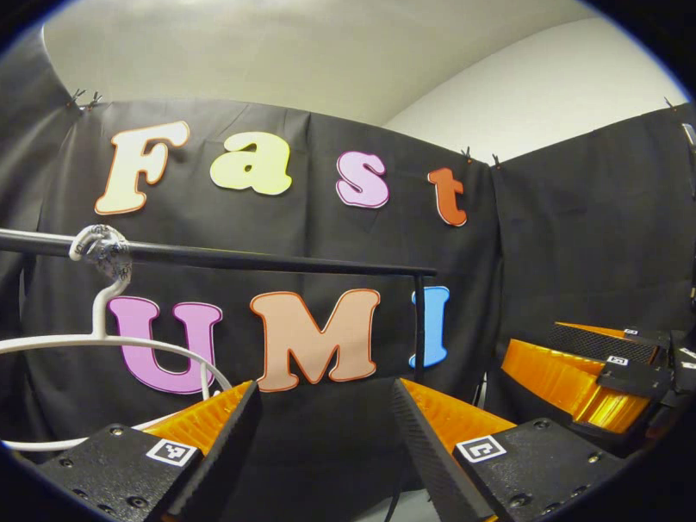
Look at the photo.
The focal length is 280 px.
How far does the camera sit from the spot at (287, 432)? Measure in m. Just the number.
0.585
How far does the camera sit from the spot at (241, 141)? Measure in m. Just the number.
0.657
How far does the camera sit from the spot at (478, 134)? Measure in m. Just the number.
1.179
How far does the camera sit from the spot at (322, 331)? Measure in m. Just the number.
0.641
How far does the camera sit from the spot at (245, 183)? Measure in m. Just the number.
0.633
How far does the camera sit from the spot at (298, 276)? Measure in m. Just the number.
0.651
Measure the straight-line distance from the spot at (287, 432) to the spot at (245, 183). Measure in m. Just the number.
0.751
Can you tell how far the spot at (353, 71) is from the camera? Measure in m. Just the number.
1.299
